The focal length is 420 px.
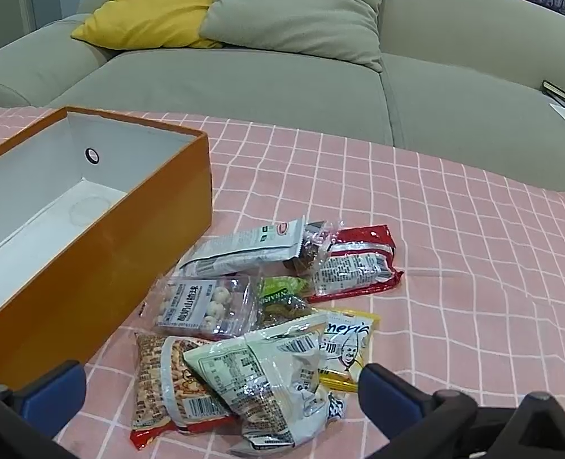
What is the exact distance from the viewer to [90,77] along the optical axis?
2.973ft

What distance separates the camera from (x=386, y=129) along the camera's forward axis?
29.71 inches

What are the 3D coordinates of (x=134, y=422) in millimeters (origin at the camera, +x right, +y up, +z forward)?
(-108, -144, 277)

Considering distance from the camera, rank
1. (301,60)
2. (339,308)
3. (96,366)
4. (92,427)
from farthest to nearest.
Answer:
(301,60), (339,308), (96,366), (92,427)

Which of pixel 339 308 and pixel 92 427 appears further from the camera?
pixel 339 308

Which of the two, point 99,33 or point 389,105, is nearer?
point 389,105

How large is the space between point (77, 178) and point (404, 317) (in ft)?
1.499

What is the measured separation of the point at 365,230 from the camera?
1.565 feet

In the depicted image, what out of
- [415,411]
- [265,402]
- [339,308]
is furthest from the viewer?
[339,308]

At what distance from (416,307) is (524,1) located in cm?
133.0

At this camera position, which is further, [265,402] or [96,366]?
[96,366]

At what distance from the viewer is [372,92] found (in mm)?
875

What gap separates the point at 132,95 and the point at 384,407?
0.839 m

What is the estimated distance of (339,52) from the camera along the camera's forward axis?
99.3cm

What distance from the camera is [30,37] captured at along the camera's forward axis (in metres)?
0.977

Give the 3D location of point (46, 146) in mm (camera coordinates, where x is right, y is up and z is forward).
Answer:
(-293, 111, 466)

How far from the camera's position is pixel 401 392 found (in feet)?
0.331

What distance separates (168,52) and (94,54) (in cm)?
22.9

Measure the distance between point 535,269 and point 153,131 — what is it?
497 mm

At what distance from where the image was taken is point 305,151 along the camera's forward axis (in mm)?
639

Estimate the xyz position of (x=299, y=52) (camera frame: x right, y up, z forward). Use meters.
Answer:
(0.053, 0.447, 1.005)

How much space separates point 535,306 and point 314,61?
0.765 meters

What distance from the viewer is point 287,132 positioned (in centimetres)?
68.5
